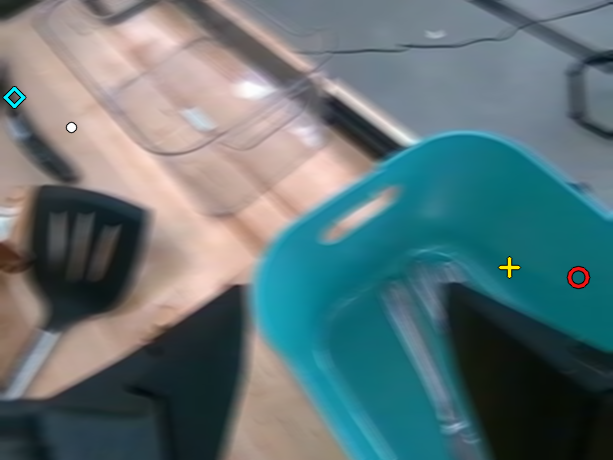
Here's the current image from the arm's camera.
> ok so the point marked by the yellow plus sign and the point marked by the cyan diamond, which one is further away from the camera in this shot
The point marked by the cyan diamond
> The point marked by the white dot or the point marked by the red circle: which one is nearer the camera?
The point marked by the red circle
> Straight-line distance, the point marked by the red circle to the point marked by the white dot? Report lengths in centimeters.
49.9 cm
